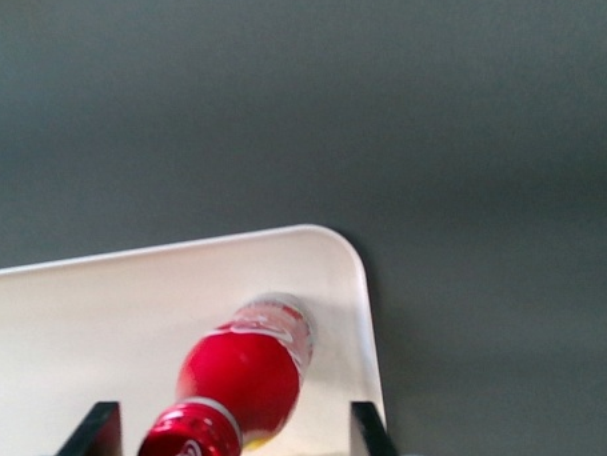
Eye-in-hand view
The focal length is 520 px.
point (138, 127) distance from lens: 32.5 cm
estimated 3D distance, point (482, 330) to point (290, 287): 11.7 cm
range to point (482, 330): 31.1 cm
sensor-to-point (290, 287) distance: 31.7 cm
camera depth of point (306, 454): 31.4 cm
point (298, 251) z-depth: 31.7 cm
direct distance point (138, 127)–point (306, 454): 23.2 cm
